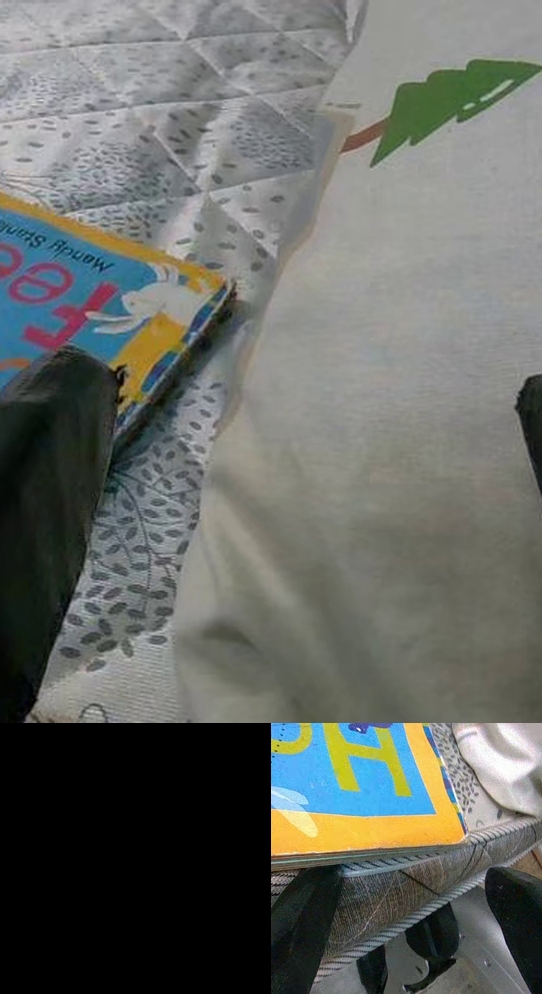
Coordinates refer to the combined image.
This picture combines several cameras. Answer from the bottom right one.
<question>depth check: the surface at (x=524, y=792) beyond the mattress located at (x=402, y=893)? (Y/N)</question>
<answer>Y</answer>
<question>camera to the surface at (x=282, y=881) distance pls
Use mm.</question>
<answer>87 mm</answer>
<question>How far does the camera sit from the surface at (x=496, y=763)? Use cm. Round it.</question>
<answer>20 cm</answer>
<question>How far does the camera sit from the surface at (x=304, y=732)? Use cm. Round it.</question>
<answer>9 cm</answer>
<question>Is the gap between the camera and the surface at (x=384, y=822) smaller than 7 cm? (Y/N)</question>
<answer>N</answer>
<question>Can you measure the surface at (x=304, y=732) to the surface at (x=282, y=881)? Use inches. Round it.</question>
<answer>2 in</answer>
